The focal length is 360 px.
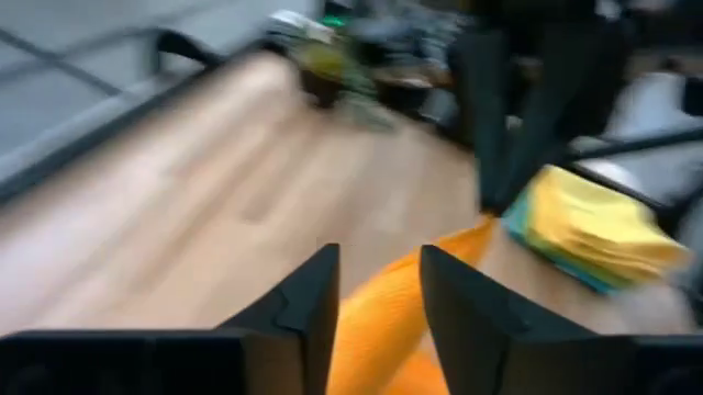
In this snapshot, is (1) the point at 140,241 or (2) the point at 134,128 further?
(2) the point at 134,128

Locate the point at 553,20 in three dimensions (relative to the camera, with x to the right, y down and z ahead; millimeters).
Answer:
(106, -96, 187)

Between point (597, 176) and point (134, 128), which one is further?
point (597, 176)

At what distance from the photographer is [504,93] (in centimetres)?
19.2

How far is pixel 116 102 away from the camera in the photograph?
400 millimetres

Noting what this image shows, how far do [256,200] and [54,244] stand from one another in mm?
174

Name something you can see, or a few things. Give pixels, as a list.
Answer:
- orange cloth (379, 319)

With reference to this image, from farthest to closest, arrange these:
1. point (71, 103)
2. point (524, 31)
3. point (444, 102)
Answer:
point (71, 103), point (444, 102), point (524, 31)

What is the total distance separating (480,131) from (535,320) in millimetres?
137

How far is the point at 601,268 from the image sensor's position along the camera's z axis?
1.371 feet

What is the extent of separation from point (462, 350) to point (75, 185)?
384 mm

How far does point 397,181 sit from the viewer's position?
0.47m

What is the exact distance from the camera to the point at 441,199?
47.6 centimetres

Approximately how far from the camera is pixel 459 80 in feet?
0.66

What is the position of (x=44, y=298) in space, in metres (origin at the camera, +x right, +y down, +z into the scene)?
(-0.232, 0.074, 0.264)

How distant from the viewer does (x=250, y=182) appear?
15.66 inches

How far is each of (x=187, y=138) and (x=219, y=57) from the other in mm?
162

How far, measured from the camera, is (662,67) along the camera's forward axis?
175mm
